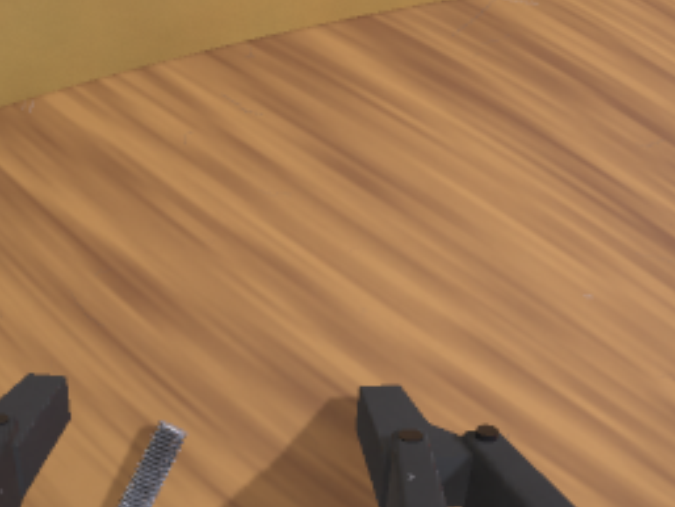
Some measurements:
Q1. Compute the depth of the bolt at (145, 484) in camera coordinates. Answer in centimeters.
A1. 13.4

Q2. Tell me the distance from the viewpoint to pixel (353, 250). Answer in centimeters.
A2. 15.9

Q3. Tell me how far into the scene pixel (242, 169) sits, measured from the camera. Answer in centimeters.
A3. 16.8

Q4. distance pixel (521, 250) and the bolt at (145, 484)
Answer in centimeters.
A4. 10.8

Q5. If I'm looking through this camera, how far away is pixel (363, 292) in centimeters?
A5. 15.5

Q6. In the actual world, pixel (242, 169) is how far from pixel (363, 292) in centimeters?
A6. 4.8

